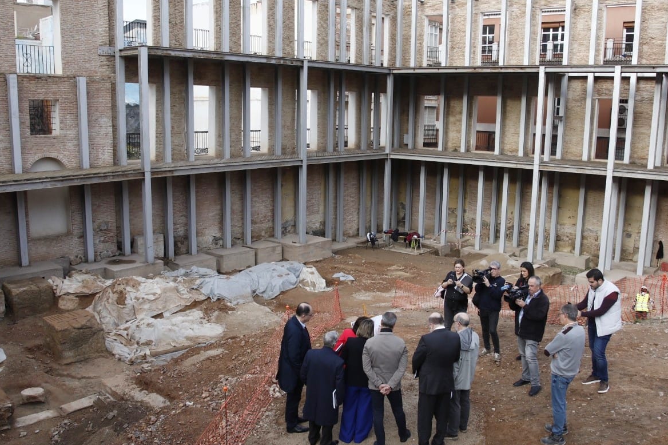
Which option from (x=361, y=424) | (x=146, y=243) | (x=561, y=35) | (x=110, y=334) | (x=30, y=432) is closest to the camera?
(x=361, y=424)

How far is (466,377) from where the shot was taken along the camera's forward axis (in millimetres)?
7693

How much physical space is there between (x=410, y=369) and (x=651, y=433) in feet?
12.4

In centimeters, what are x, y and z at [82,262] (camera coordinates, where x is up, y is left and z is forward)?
(-110, 698, 1812)

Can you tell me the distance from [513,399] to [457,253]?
1556cm

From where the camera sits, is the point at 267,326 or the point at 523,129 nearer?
the point at 267,326

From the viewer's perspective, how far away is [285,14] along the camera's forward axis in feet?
71.1

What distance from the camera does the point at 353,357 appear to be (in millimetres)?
7626

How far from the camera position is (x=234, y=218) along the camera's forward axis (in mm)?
21642

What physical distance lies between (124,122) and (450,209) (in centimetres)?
1309

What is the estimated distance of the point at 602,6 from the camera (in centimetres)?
2142

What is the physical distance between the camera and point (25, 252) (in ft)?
55.5

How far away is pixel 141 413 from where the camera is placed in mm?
10539

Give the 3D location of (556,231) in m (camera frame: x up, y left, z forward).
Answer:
(-0.32, -8.06, 23.22)

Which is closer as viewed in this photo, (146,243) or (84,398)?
(84,398)

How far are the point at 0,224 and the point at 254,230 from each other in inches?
318

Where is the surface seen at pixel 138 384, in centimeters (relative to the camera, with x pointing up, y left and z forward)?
(-289, 348, 1167)

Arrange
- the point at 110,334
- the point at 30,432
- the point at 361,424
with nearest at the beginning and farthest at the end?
1. the point at 361,424
2. the point at 30,432
3. the point at 110,334

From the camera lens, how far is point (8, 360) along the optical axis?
12.8 meters

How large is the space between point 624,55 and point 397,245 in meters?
10.5

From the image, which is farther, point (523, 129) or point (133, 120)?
point (133, 120)

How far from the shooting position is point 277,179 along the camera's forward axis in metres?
22.4

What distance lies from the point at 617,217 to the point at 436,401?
16.6 meters
